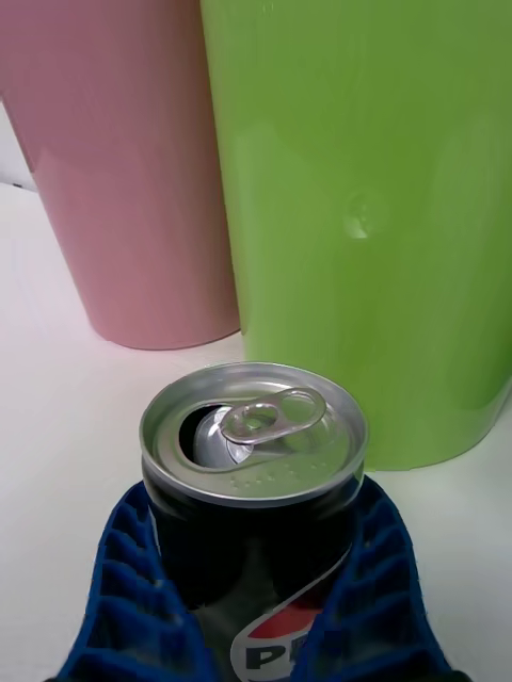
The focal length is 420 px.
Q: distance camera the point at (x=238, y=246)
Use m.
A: About 0.179 m
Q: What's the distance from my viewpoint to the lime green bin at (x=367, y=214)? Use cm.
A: About 12.9 cm
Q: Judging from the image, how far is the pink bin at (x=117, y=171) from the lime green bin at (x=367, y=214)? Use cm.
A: About 14.3 cm
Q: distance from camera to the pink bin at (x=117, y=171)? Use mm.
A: About 213 mm
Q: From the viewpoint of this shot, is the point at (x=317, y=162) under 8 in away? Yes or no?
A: Yes
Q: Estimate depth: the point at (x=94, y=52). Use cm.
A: About 18.1 cm
